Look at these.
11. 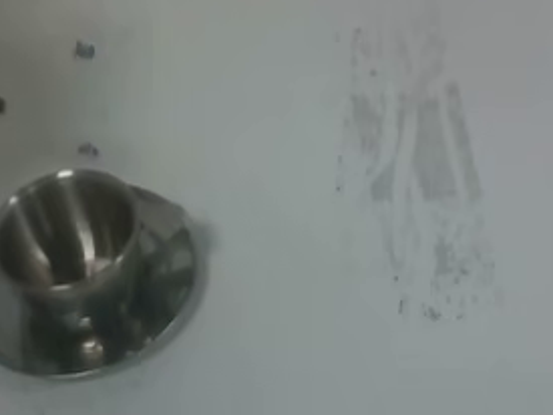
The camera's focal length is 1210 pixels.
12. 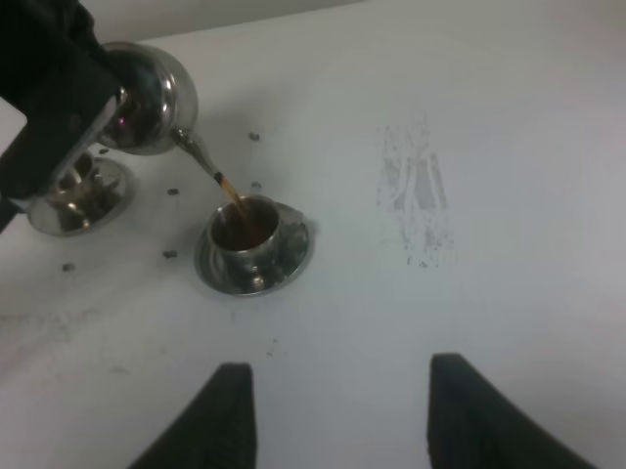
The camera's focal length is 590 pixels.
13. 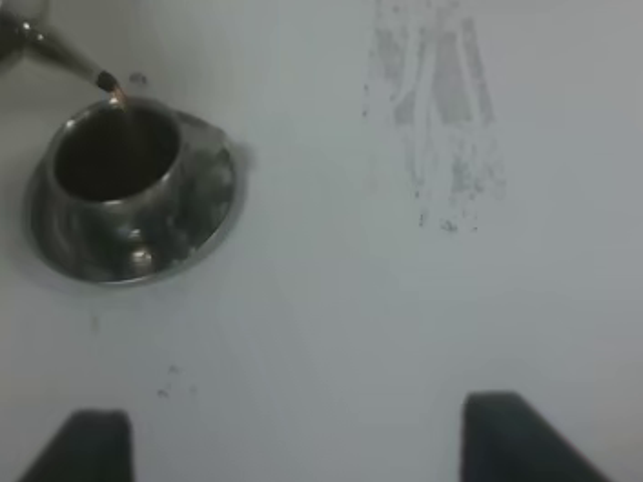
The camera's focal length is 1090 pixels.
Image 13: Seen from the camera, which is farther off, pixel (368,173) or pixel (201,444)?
Pixel (368,173) lies farther out.
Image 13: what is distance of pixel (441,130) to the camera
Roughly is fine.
Around 48 centimeters.
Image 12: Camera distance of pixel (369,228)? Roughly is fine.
About 47 centimeters.
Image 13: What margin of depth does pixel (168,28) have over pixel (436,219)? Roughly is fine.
It's 8 centimeters farther away.
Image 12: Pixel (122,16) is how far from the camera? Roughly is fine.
It's roughly 72 centimeters from the lens.
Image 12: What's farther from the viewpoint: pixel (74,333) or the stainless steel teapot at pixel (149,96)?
Pixel (74,333) is the more distant one.
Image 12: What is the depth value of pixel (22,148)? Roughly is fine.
Around 30 centimeters.
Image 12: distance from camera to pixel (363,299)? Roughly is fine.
Estimated at 43 centimeters.
